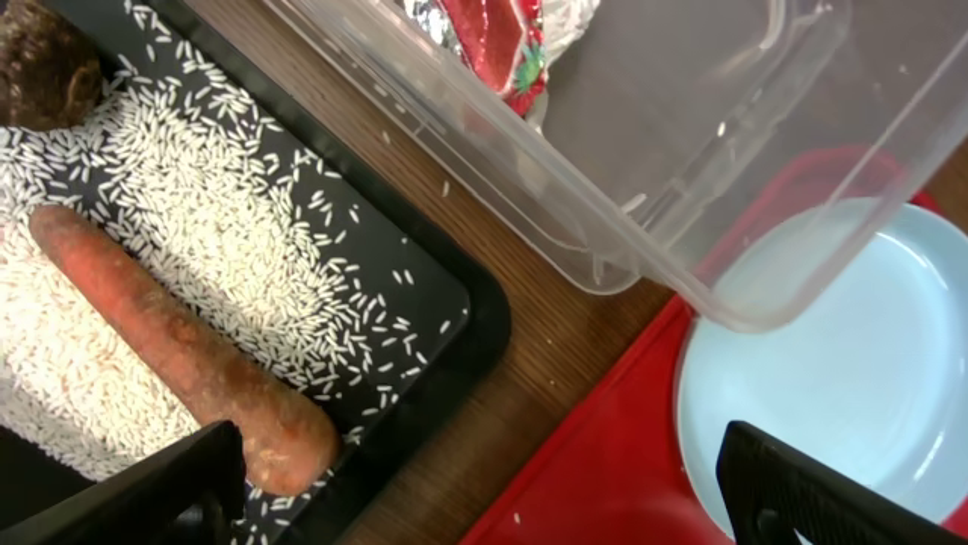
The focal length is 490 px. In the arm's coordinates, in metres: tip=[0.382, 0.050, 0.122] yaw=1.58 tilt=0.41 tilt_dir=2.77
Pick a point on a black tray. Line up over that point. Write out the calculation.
Black tray: at (477, 326)
Where the gripper would land: (436, 327)
Error right in the picture ≈ 0.019 m
Error up in the picture ≈ 0.001 m
Picture right, in the arm's axes = (cos(yaw), sin(yaw)) = (cos(1.58), sin(1.58)) = (-0.009, 1.000)
Picture up, in the arm's axes = (-sin(yaw), cos(yaw)) = (-1.000, -0.009)
Move = error right × picture right + error up × picture up = 0.019 × (-0.009, 1.000) + 0.001 × (-1.000, -0.009) = (-0.001, 0.019) m
New position = tip + move = (0.382, 0.050) + (-0.001, 0.019) = (0.381, 0.069) m
Length of the move = √((-0.001)² + 0.019²) = 0.019 m
Lined up to begin with (within 0.02 m)? 0.019 < 0.02, so yes
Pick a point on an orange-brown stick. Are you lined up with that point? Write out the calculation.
Orange-brown stick: at (182, 356)
Where the gripper would land: (436, 327)
Error right in the picture ≈ -0.097 m
Error up in the picture ≈ -0.004 m
Picture right, in the arm's axes = (cos(yaw), sin(yaw)) = (cos(1.58), sin(1.58)) = (-0.009, 1.000)
Picture up, in the arm's axes = (-sin(yaw), cos(yaw)) = (-1.000, -0.009)
Move = error right × picture right + error up × picture up = -0.097 × (-0.009, 1.000) + (-0.004) × (-1.000, -0.009) = (0.005, -0.097) m
New position = tip + move = (0.382, 0.050) + (0.005, -0.097) = (0.387, -0.047) m
Length of the move = √(0.005² + (-0.097)²) = 0.097 m
Lined up (within 0.02 m)? 0.097 ≥ 0.02, so no
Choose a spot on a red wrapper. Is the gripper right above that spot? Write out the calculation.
Red wrapper: at (507, 38)
Where the gripper would land: (436, 327)
Error right in the picture ≈ 0.023 m
Error up in the picture ≈ 0.113 m
Picture right, in the arm's axes = (cos(yaw), sin(yaw)) = (cos(1.58), sin(1.58)) = (-0.009, 1.000)
Picture up, in the arm's axes = (-sin(yaw), cos(yaw)) = (-1.000, -0.009)
Move = error right × picture right + error up × picture up = 0.023 × (-0.009, 1.000) + 0.113 × (-1.000, -0.009) = (-0.113, 0.022) m
New position = tip + move = (0.382, 0.050) + (-0.113, 0.022) = (0.269, 0.072) m
Length of the move = √((-0.113)² + 0.022²) = 0.115 m
Lined up (within 0.02 m)? 0.115 ≥ 0.02, so no
